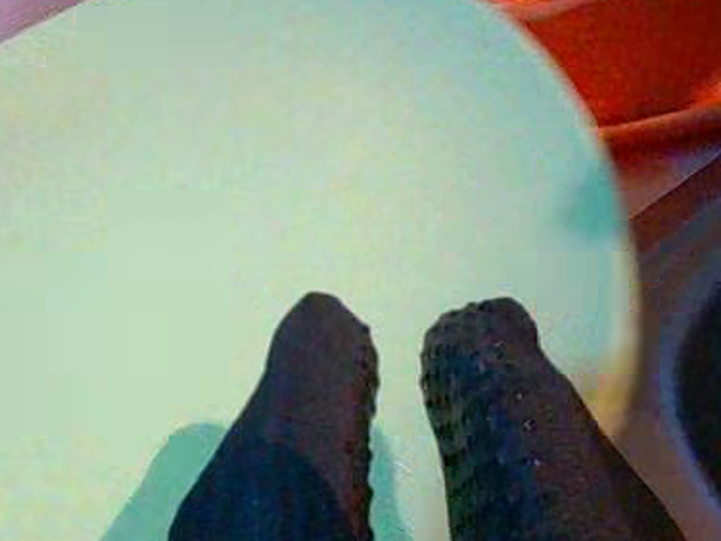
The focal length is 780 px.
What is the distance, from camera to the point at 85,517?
0.12 metres

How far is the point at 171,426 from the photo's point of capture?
0.13 meters

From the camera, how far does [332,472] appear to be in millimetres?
68

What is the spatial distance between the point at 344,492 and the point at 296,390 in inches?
0.52

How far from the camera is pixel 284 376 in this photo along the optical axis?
0.263ft

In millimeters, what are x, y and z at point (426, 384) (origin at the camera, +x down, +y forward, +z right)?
(14, 98, 8)

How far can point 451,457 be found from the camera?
0.260 ft

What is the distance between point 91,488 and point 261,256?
5.3cm

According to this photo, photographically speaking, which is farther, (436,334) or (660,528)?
(436,334)

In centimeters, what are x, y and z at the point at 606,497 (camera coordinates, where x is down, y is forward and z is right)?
(1.9, 6.5, 2.1)

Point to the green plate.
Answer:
(163, 261)

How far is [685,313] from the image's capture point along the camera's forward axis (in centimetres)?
18.6

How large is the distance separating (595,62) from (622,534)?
0.890ft

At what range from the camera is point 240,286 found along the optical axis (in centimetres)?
15.1

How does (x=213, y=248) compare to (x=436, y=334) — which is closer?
(x=436, y=334)

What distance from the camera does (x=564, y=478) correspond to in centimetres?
6.6

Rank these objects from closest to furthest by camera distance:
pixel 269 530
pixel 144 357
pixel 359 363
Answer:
pixel 269 530 < pixel 359 363 < pixel 144 357
